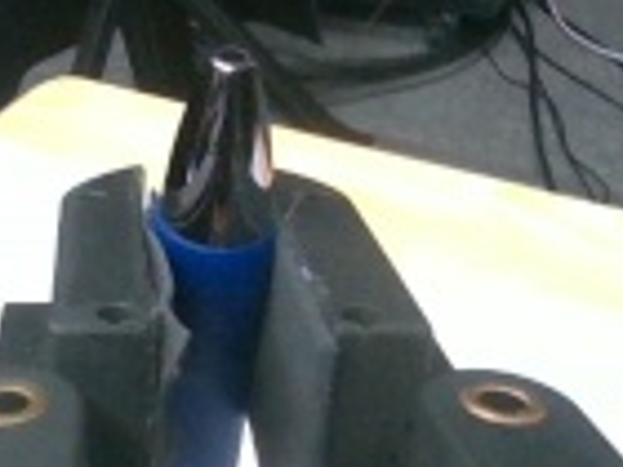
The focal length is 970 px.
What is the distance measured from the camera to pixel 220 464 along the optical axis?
4.12 inches

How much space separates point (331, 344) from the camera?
0.078 meters

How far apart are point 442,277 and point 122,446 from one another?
1.236ft

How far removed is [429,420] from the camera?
0.073 meters

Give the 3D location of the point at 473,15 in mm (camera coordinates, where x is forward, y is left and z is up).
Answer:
(1694, -259, 364)

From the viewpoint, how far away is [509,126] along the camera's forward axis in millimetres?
1571

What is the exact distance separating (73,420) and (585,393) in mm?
324

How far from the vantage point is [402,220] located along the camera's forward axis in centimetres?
48.2

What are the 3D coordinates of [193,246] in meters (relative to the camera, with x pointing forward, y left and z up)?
(0.092, 0.011, -0.001)

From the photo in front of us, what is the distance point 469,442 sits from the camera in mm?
70

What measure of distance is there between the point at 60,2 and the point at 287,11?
0.395 m

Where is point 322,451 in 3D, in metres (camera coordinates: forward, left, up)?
(0.081, 0.000, -0.018)

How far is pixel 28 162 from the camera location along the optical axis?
1.736ft

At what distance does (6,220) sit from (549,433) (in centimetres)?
45.4

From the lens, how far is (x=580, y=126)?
1.546 metres

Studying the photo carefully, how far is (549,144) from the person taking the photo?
1.526 meters

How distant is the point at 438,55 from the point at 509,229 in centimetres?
128.9
